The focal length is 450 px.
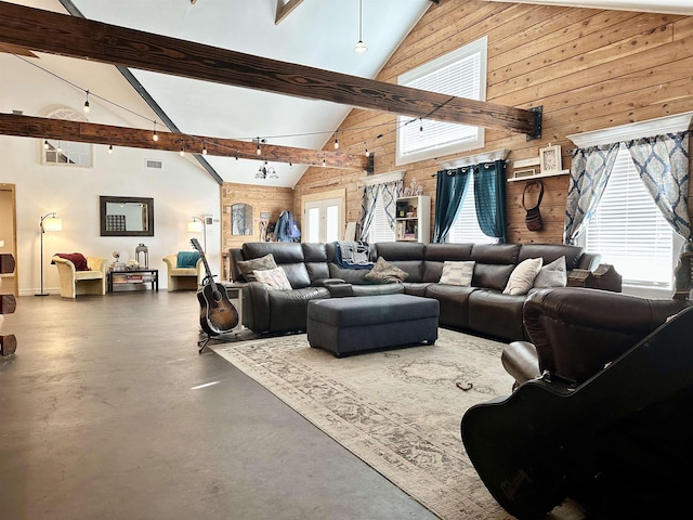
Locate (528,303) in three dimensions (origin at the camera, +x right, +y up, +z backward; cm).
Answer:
(63, -15, -154)

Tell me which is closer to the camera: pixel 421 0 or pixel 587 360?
pixel 587 360

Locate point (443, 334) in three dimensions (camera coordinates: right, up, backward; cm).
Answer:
(108, -83, -500)

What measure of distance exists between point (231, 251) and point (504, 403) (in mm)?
4375

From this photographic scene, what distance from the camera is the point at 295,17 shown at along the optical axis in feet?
21.9

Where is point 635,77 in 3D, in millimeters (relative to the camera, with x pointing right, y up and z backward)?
(2939, 1858, -4566)

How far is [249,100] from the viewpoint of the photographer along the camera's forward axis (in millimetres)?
8078

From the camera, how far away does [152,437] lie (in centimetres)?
235

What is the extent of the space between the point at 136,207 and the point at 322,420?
28.2 ft

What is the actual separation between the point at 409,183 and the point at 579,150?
120 inches

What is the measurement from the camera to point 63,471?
1995 mm

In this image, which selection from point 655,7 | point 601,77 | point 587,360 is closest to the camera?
point 587,360

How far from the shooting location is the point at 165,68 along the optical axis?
3.59m

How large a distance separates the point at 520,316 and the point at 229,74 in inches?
138

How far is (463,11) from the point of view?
6.62 metres

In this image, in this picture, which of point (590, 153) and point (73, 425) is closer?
point (73, 425)

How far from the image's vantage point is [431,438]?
2.34 metres

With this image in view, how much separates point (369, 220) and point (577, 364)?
7.35 metres

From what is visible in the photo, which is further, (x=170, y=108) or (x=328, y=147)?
(x=328, y=147)

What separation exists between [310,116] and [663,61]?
6.04m

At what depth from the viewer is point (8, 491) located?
1826 mm

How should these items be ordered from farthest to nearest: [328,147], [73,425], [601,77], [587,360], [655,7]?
1. [328,147]
2. [601,77]
3. [655,7]
4. [73,425]
5. [587,360]

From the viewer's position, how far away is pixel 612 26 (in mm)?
4758
